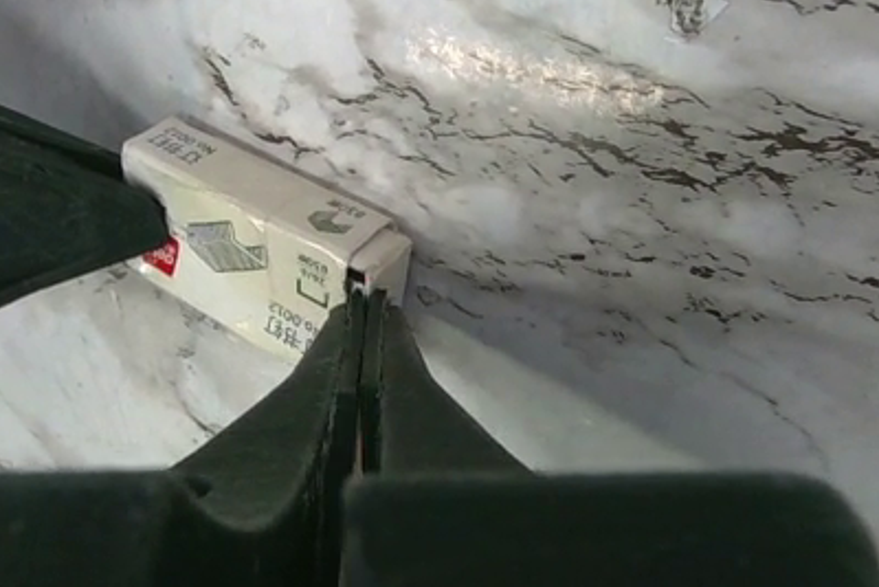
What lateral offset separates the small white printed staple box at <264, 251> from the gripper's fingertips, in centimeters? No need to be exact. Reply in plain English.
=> The left/right gap between the gripper fingers and the small white printed staple box at <264, 251> measures 2 cm to the left.
